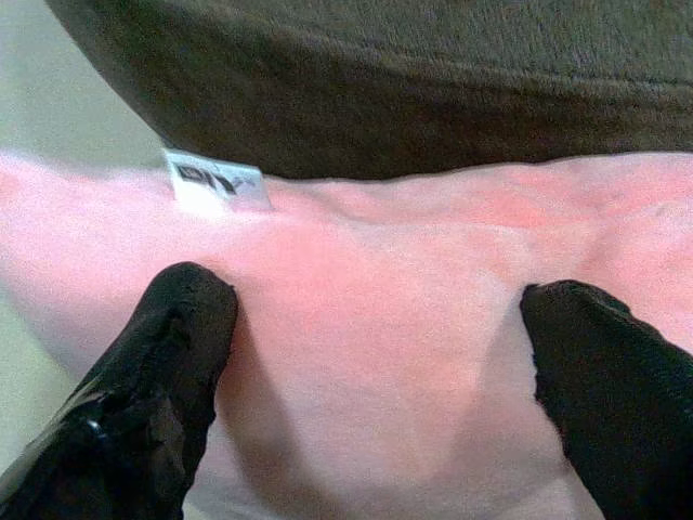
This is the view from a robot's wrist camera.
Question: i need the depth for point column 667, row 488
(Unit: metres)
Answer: 0.063 metres

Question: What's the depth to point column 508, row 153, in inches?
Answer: 5.8 inches

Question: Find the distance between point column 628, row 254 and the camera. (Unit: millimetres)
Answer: 109 millimetres

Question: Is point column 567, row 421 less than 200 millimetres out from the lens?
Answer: yes

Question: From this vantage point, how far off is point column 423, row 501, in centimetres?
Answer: 9.5 centimetres

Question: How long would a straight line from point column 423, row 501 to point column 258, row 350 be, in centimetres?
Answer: 4.9 centimetres

